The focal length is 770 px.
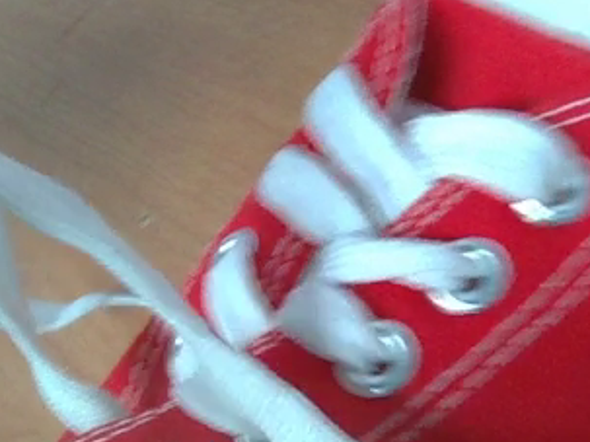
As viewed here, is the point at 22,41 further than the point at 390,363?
Yes

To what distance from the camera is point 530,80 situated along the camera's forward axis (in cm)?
10.6

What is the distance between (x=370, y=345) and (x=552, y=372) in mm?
23

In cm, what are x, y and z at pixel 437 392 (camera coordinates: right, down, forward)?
(1.8, 2.2, 9.4)

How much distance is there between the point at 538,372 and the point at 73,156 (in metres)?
0.209

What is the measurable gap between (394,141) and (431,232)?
1.8 centimetres

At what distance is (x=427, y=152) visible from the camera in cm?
10.8

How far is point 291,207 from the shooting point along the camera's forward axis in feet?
0.386

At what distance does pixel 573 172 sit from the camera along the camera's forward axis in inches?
3.75

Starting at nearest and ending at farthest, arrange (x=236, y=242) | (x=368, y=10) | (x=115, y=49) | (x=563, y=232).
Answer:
(x=563, y=232), (x=236, y=242), (x=368, y=10), (x=115, y=49)

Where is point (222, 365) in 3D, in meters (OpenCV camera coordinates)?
(-0.009, 0.019, 0.101)

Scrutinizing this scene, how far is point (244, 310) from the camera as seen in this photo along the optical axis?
0.364ft

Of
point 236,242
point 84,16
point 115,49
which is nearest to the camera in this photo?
point 236,242

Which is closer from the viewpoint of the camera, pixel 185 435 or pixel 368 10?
pixel 185 435

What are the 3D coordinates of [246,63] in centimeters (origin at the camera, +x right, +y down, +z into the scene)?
(-1.3, -4.4, 22.7)

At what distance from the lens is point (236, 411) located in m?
0.099

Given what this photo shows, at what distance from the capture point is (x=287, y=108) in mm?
208

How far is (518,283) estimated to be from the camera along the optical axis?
9.5cm

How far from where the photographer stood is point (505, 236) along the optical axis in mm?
97

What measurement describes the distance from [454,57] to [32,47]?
24.2 centimetres

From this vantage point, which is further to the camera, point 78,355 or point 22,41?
point 22,41

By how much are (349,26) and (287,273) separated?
109 millimetres
